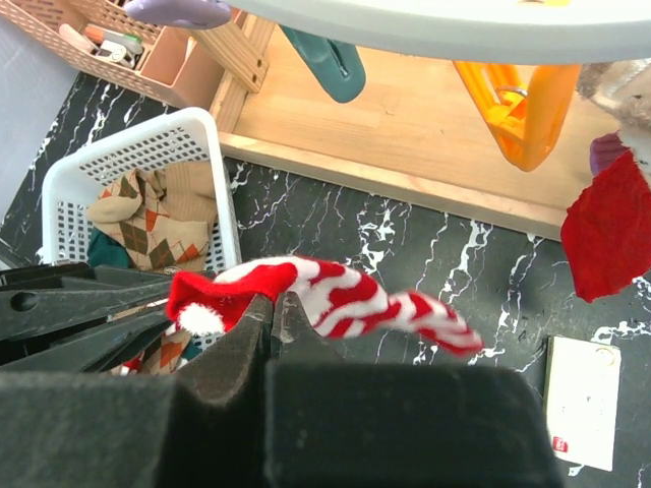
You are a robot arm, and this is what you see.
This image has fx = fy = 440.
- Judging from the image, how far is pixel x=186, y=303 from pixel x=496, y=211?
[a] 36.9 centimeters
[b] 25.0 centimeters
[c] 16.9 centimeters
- a
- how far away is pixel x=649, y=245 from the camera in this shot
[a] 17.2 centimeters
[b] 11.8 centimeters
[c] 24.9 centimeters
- c
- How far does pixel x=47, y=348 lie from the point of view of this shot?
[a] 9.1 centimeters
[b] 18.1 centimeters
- b
